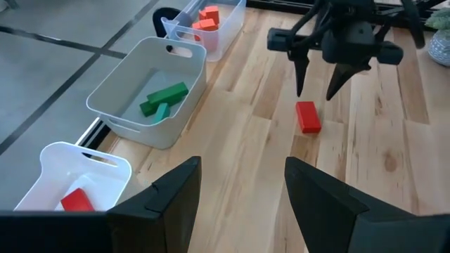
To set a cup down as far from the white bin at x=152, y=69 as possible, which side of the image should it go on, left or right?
right
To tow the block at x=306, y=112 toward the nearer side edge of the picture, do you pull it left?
no
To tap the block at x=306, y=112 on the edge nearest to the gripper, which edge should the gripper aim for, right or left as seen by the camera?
left
